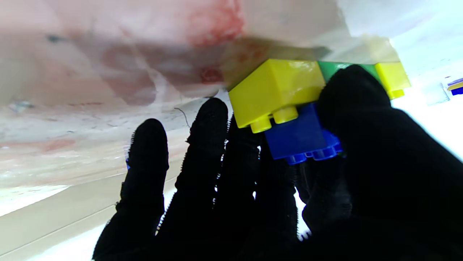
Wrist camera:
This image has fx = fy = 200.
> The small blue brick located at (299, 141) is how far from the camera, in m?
Around 0.085 m.
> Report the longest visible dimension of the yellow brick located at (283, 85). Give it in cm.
Around 4.2 cm.
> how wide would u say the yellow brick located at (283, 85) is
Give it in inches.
Around 1.0 in.
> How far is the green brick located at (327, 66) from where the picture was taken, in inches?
Around 3.7 in.
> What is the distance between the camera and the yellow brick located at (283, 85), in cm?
Around 7.7 cm.
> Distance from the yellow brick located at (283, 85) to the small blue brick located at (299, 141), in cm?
Around 2.6 cm.
